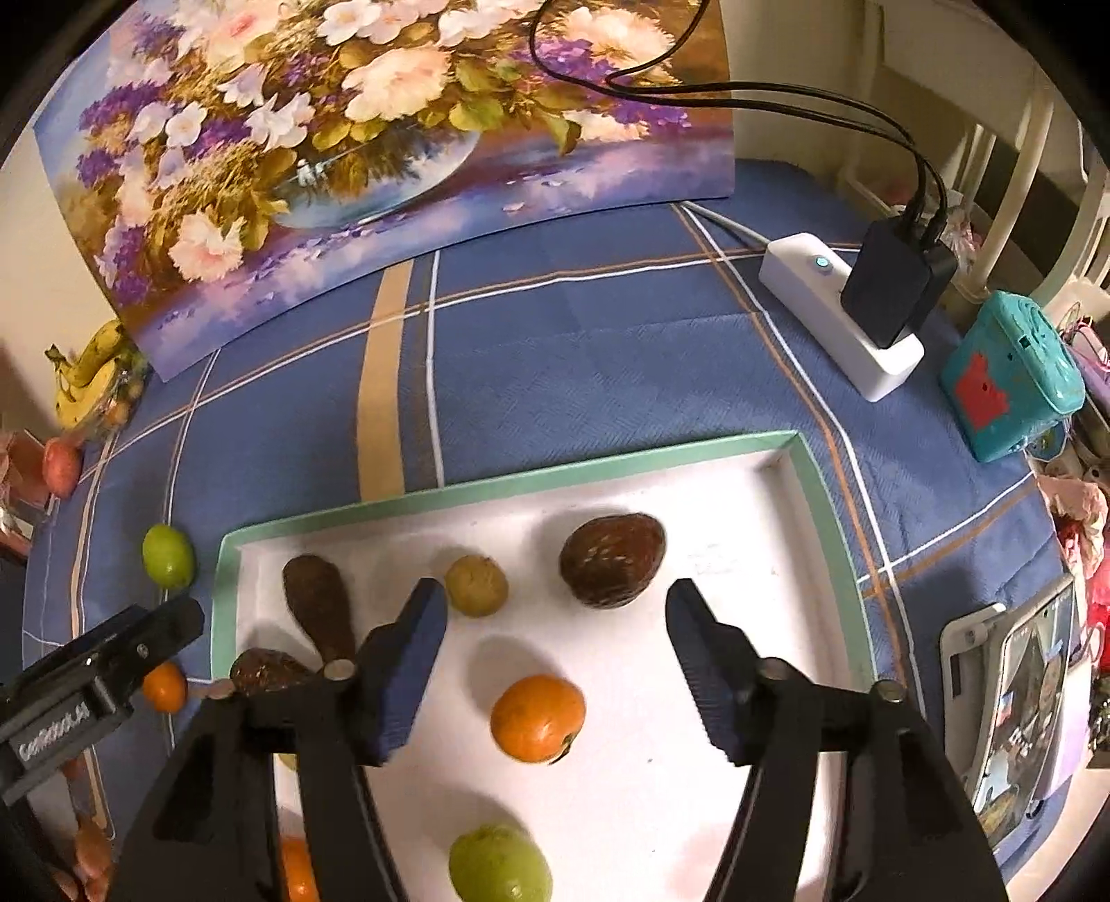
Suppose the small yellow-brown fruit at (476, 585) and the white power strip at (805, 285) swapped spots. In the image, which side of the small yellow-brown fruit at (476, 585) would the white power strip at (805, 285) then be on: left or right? Left
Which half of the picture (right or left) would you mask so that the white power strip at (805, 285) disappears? Right
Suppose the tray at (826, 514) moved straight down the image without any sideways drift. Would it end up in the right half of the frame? Yes
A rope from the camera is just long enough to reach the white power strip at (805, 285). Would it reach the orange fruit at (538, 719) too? Yes
